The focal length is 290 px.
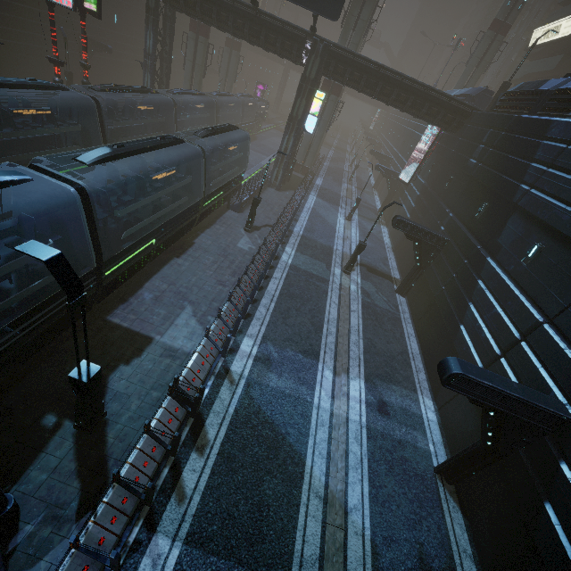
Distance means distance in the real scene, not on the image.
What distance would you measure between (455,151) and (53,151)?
26454 millimetres

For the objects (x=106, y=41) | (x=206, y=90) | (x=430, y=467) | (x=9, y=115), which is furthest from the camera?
(x=206, y=90)

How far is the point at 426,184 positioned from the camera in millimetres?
25891

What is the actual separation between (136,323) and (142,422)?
3.99 metres

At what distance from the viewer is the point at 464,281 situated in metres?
14.6

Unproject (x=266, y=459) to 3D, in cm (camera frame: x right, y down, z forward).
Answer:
(-60, 546, 898)

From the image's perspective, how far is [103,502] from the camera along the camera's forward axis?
6395 millimetres

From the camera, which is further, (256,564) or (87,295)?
(87,295)

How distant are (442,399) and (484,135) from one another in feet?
56.6

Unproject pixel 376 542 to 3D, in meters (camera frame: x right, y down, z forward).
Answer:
(2.65, 7.45, 8.27)

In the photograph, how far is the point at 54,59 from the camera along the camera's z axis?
18.1 meters

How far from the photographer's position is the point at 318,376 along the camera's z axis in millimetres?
12234

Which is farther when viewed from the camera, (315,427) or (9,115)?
(9,115)

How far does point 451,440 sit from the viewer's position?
11633mm

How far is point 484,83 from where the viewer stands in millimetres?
57594

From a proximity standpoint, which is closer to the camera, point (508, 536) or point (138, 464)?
point (138, 464)

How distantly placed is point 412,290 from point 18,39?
40.9m

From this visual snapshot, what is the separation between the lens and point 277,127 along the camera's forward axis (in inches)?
2603

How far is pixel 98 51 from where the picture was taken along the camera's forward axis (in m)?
31.7

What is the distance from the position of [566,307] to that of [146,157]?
25.3 metres

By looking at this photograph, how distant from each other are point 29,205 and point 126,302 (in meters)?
4.55

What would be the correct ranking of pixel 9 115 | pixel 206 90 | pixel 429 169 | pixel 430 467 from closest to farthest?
pixel 430 467 < pixel 9 115 < pixel 429 169 < pixel 206 90

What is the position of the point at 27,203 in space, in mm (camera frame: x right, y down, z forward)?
(-7881, -2491, 8711)
